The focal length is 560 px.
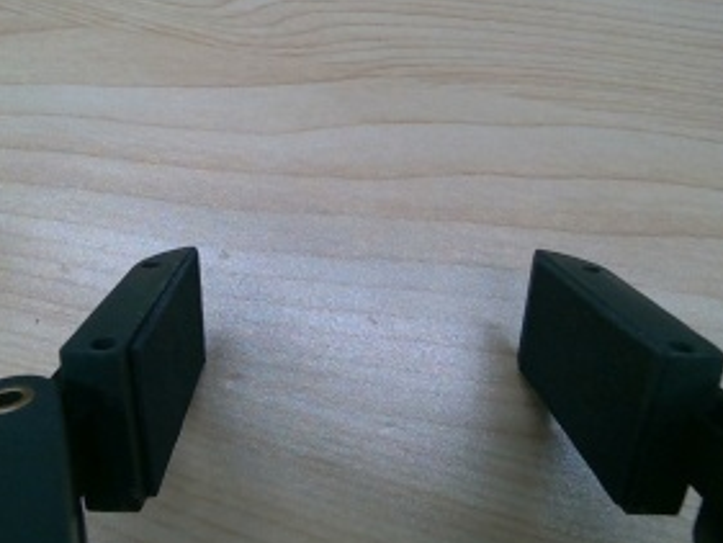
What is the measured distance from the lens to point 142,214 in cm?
11.8

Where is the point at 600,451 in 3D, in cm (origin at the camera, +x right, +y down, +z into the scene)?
(3.1, 2.3, 7.5)

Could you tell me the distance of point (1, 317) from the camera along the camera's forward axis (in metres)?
0.105

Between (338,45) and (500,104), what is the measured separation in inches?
1.77

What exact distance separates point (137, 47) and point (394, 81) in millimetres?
68

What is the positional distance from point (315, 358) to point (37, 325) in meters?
0.055

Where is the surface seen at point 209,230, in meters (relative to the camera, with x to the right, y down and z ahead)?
(-0.033, -0.009, 0.118)

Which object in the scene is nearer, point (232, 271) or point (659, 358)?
point (659, 358)

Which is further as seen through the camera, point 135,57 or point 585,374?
point 135,57

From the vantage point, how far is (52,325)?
0.344 feet

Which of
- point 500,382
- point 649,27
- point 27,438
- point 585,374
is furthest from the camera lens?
point 649,27

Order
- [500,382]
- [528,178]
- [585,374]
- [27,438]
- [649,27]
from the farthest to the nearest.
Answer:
[649,27]
[528,178]
[500,382]
[585,374]
[27,438]

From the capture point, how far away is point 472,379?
0.107m

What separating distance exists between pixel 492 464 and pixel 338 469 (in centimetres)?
2.7

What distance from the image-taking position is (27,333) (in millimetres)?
104

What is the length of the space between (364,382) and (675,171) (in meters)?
0.090

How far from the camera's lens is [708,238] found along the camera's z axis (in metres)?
0.127

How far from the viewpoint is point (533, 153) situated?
5.30 inches

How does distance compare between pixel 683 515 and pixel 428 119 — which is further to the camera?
pixel 428 119

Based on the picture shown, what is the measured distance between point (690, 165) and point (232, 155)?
0.352 ft

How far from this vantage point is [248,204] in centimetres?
12.2

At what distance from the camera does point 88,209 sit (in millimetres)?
118

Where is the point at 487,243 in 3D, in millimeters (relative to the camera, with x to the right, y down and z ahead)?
(27, -6, 121)
